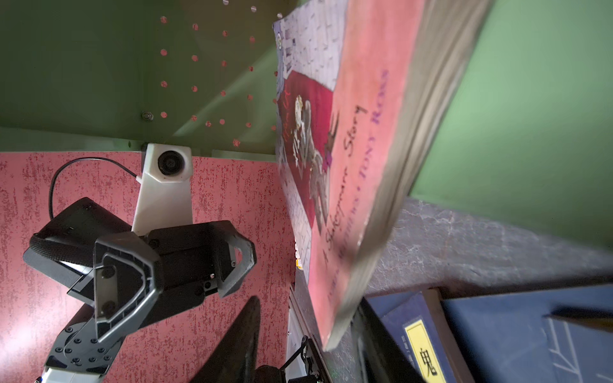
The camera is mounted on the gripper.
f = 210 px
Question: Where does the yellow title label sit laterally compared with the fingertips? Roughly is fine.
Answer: 9 centimetres right.

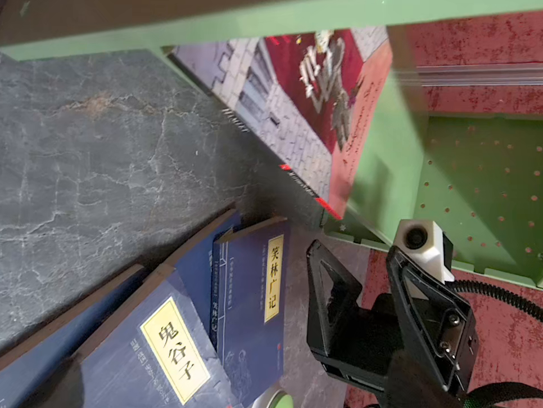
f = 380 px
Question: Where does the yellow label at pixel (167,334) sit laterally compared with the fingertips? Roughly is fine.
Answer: 5 centimetres left.

